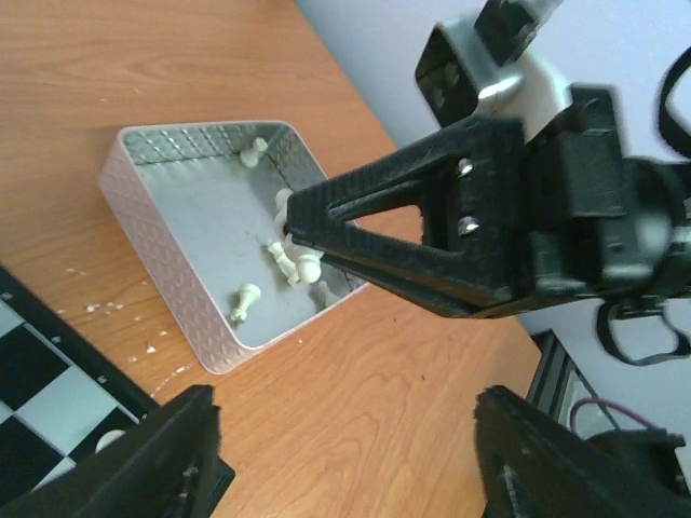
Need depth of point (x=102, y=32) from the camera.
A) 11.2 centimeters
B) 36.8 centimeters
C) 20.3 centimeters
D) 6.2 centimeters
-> B) 36.8 centimeters
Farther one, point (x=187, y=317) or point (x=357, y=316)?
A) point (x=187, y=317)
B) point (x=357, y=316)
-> B) point (x=357, y=316)
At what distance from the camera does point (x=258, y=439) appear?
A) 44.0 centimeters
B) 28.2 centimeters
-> B) 28.2 centimeters
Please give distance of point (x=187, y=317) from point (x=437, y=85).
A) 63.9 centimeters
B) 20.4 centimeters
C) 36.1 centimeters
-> B) 20.4 centimeters
